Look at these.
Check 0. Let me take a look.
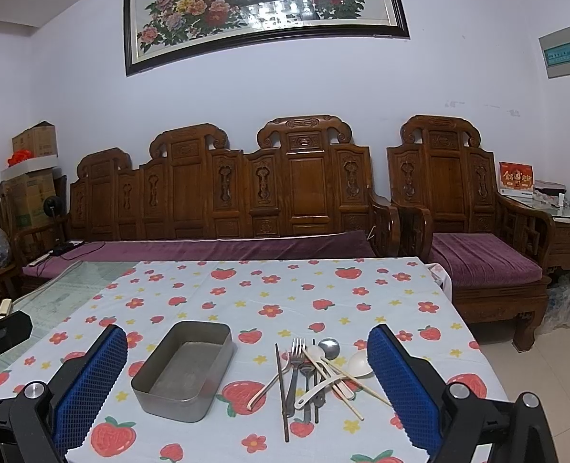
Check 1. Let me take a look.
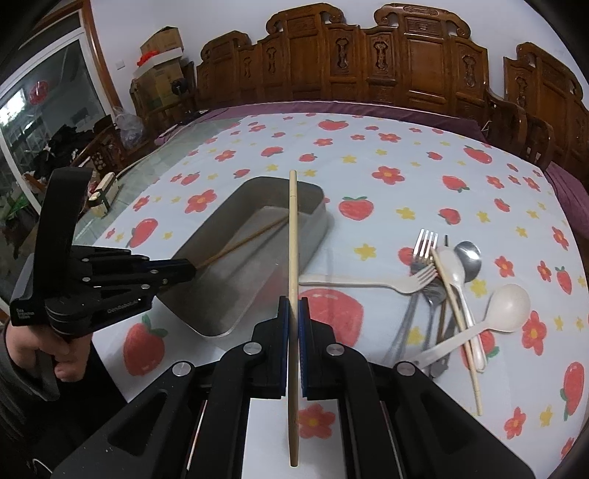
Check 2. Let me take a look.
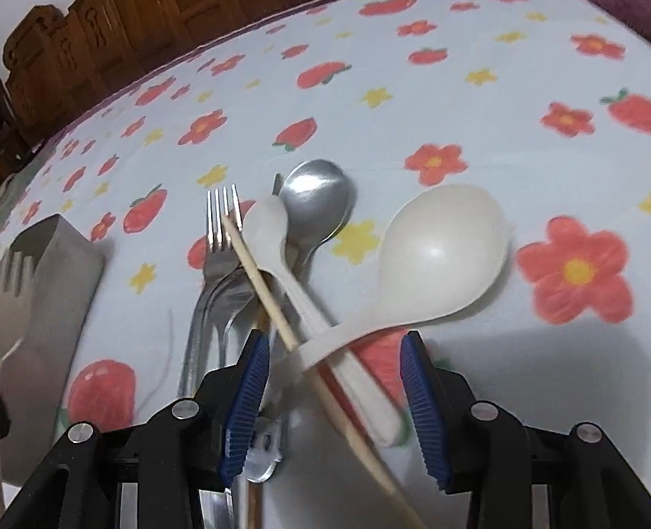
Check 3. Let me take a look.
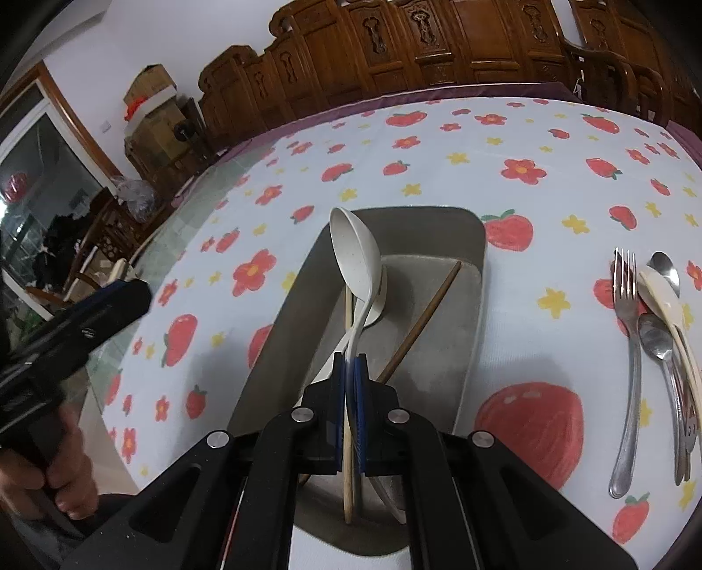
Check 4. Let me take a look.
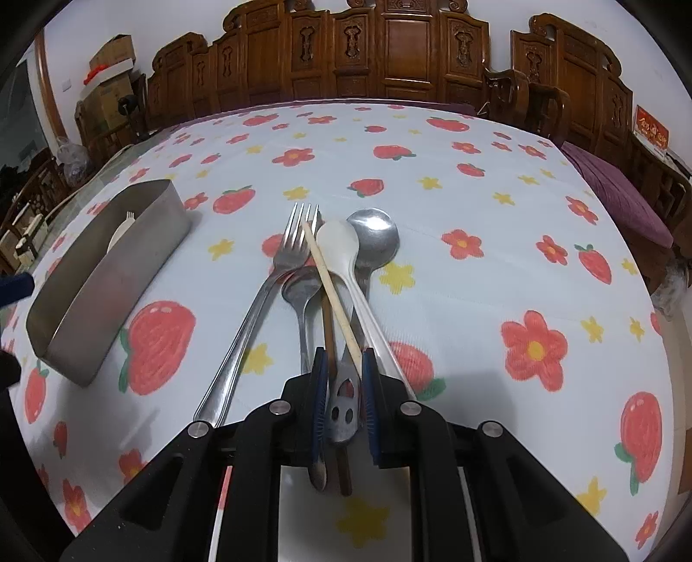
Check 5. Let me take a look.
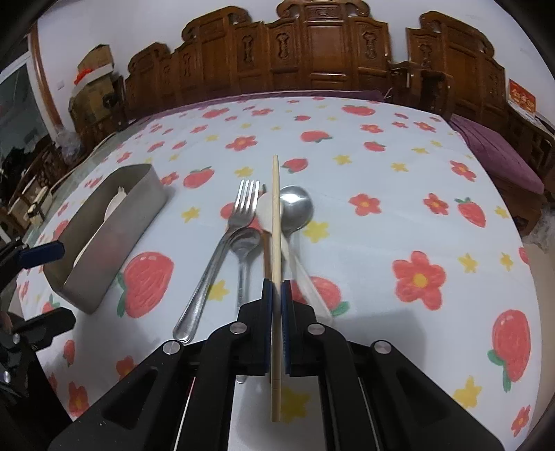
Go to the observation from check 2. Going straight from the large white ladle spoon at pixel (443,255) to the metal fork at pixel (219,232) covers 134 mm.
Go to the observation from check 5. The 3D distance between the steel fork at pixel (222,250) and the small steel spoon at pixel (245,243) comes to 23 mm.
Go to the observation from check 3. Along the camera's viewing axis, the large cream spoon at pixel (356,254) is 163 mm out.
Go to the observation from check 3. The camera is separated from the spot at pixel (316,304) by 206 mm.
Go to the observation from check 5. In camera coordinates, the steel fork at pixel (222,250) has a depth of 198 mm.
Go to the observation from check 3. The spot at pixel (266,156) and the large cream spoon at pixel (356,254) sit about 571 mm from each other.
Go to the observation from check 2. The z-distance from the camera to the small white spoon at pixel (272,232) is 179 mm.
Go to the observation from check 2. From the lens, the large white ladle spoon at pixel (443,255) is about 139 mm away.
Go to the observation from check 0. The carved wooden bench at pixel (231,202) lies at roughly 1641 mm from the camera.
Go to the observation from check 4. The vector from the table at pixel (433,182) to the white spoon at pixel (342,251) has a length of 152 mm.
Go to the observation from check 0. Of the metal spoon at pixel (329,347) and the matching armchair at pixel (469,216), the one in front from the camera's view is the metal spoon.
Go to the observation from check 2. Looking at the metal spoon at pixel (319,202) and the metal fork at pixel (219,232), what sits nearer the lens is the metal spoon.
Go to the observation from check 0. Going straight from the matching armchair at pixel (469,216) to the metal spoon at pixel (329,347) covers 1378 mm.
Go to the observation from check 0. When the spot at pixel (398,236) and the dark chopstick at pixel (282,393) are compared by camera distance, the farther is the spot at pixel (398,236).
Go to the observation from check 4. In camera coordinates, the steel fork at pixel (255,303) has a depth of 173 mm.
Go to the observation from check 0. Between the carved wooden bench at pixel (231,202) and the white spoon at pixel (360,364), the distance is 1307 mm.
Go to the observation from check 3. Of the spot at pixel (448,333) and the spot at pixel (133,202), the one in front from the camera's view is the spot at pixel (448,333).
